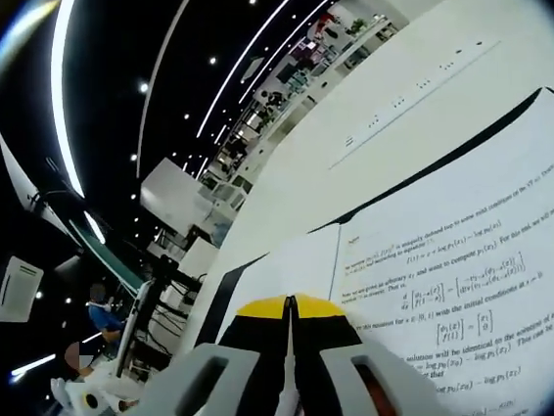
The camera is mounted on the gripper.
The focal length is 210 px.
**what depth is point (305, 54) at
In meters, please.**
3.75 m

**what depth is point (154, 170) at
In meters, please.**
4.17 m

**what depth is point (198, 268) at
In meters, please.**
1.81 m

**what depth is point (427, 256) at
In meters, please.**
0.08 m

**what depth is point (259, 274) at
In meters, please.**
0.24 m

